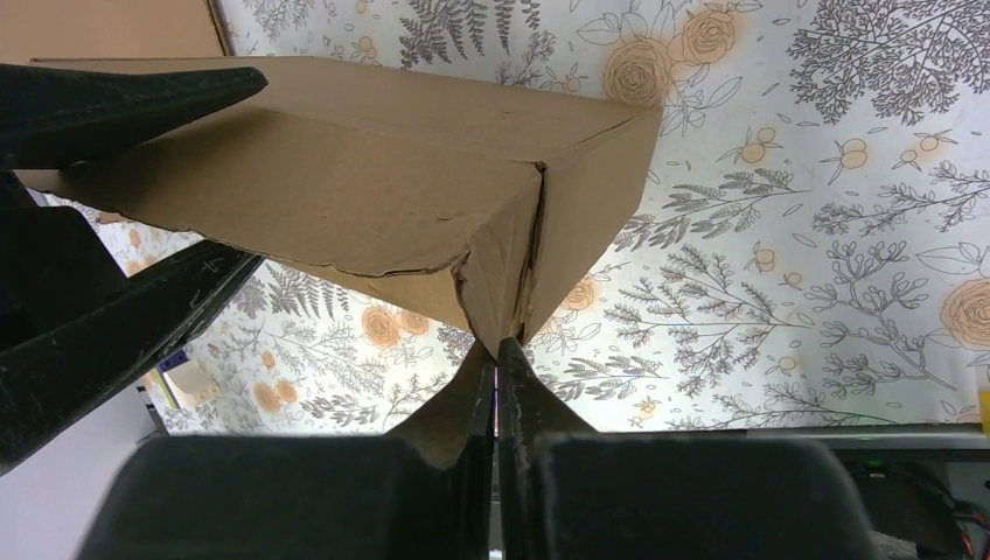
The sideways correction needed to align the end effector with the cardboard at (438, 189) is 1.5 centimetres left.
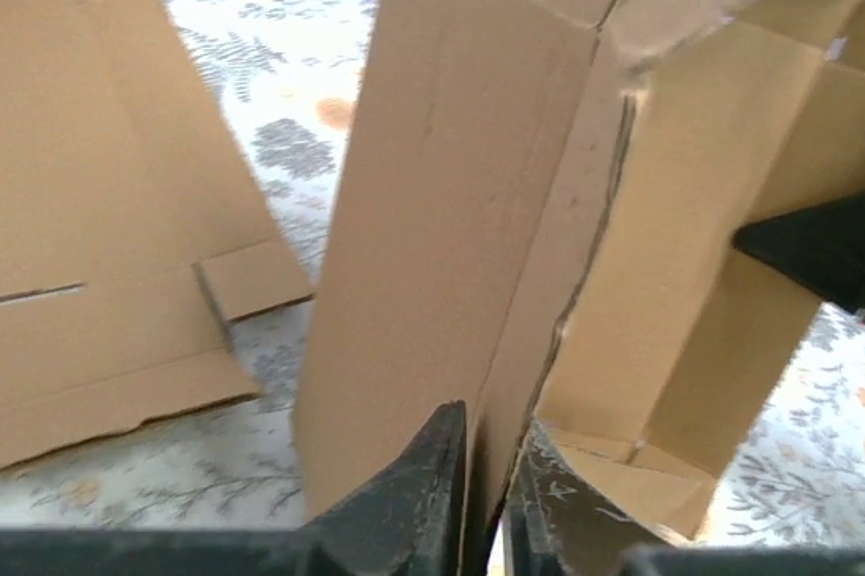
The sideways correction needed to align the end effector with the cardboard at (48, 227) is 26.1 centimetres left.
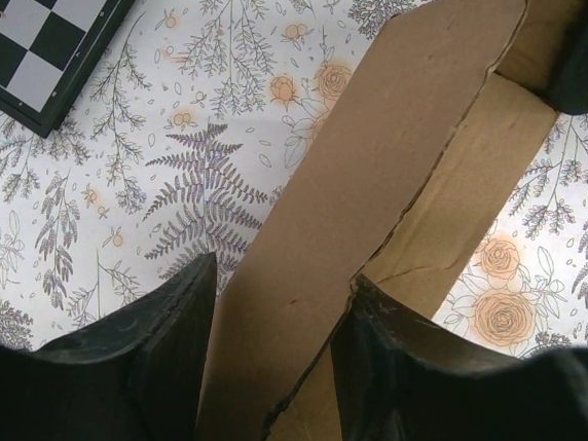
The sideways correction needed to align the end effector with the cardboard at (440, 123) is 3.7 centimetres right.
